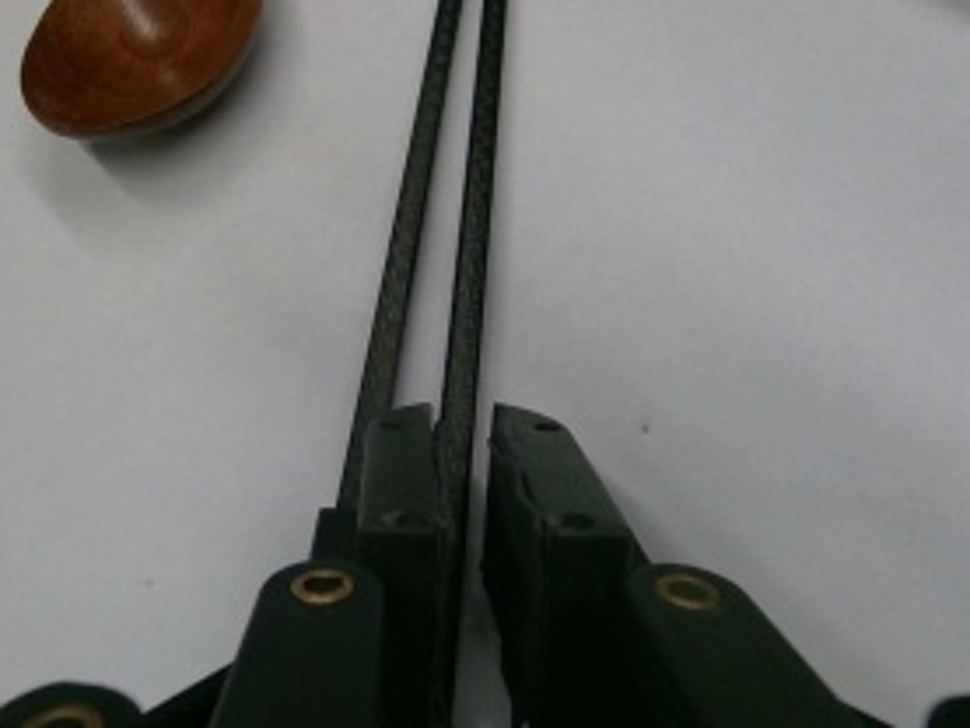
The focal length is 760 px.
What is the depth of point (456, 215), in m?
0.132
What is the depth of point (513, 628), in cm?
7.6
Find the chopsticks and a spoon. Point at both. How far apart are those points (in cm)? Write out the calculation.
Chopsticks: at (414, 201), depth ≈ 13.1 cm
Spoon: at (138, 54), depth ≈ 14.1 cm
Gap across the image ≈ 5.9 cm
Depth gap = 14.1 - 13.1 = 1.0 cm
Distance = √(gap across the image² + depth gap²) = √(5.9² + 1.0²) = 6.0 cm
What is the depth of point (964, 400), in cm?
11.2
